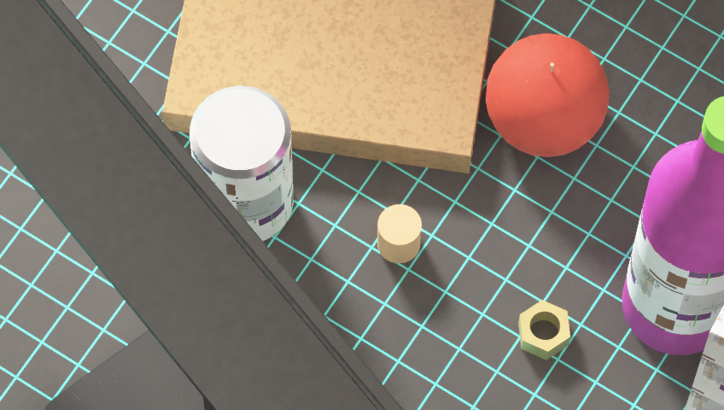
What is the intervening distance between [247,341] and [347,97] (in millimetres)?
444

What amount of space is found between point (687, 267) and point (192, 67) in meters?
0.397

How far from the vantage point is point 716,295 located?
1962 mm

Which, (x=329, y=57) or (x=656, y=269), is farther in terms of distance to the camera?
(x=329, y=57)

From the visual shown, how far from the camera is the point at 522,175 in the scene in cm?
211.0

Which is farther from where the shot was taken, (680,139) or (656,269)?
(680,139)

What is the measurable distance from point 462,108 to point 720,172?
0.306m

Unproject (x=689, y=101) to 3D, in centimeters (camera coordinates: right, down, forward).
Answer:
(22.8, -7.2, 213.2)

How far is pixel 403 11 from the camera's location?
212.5 cm

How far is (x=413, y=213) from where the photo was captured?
2.062 metres

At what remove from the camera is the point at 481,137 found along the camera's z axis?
2120mm

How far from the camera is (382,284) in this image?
6.816ft

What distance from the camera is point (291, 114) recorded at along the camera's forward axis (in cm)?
209.4

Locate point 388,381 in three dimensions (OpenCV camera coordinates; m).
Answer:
(0.018, 0.118, 2.051)

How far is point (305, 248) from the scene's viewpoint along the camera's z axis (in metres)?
2.088

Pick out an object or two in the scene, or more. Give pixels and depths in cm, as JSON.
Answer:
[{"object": "can", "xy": [247, 154], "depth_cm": 198.1}, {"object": "cylinder", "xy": [399, 233], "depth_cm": 205.6}]

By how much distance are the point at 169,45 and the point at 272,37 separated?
0.079 m
